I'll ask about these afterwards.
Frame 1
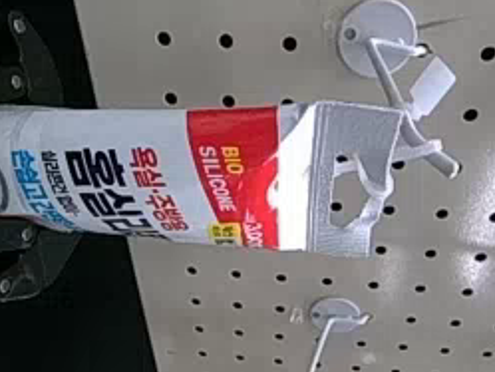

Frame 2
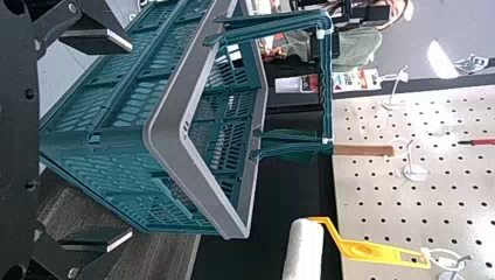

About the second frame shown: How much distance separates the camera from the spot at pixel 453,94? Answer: Approximately 53.2 cm.
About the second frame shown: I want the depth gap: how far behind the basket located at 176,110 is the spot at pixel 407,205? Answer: Approximately 23.0 cm.
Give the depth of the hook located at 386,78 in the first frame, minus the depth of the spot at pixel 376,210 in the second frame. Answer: -27.1 cm.
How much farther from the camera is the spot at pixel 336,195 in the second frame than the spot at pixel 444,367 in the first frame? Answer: 15.1 cm.
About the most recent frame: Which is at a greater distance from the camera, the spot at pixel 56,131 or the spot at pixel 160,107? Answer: The spot at pixel 56,131.
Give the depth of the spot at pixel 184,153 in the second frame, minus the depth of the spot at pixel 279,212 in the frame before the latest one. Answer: 8.0 cm.
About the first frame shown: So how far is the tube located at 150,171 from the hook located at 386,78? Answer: Approximately 8.9 cm.
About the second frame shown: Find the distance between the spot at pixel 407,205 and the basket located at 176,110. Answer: Approximately 40.2 cm.
